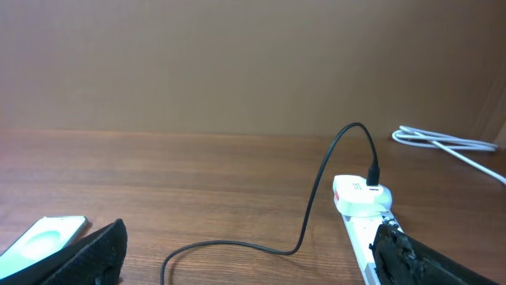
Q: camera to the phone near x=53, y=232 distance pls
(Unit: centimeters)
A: 33.1
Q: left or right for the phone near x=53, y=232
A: left
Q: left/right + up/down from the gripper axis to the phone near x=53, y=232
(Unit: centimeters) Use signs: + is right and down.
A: -25.8, 17.4
